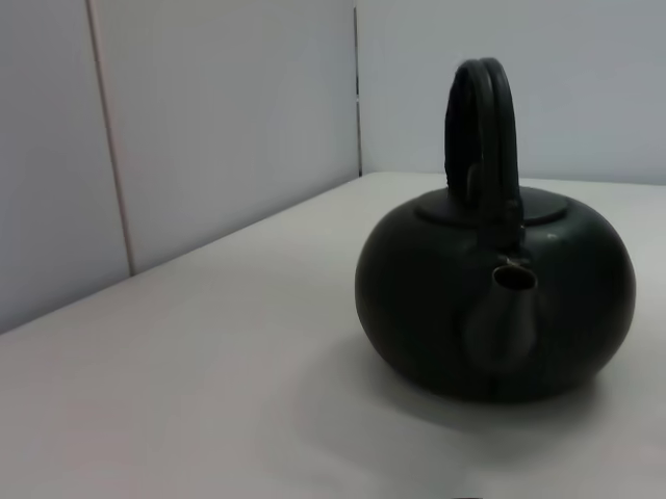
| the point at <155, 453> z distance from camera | 28.2 centimetres |
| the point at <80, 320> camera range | 43.0 centimetres |
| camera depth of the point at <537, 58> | 70.2 centimetres |
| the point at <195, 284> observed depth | 48.2 centimetres |
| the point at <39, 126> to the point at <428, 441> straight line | 32.4 centimetres |
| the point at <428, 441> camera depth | 27.7 centimetres |
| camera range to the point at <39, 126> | 42.6 centimetres |
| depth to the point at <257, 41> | 61.7 centimetres |
